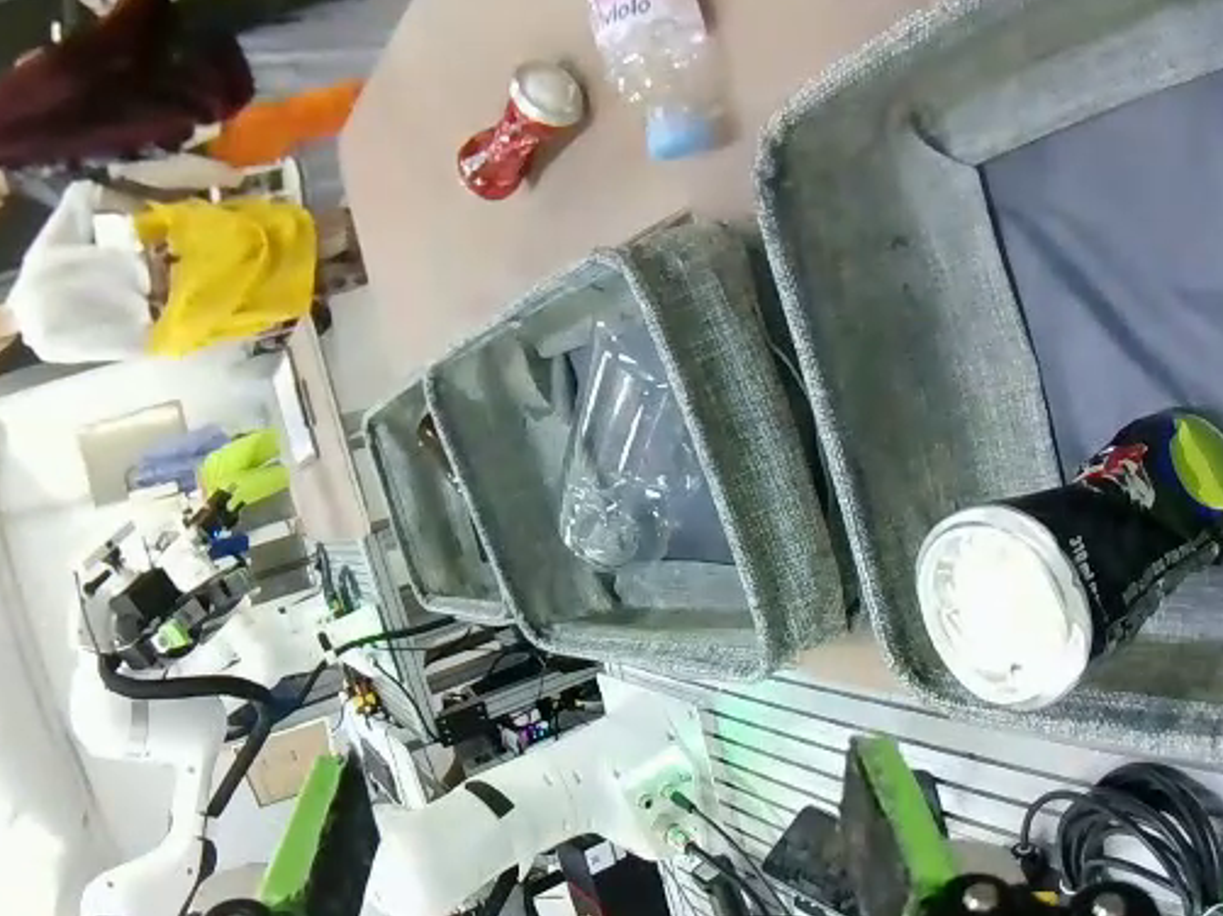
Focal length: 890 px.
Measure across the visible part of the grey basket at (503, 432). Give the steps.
Real size ≈ 22.2 cm
Edges: (572, 271), (689, 674)
Apparent size = sqrt((689 - 572)^2 + (674 - 271)^2) = 420 px
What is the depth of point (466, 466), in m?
0.626
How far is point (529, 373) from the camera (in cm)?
63.6
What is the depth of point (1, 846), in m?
2.943
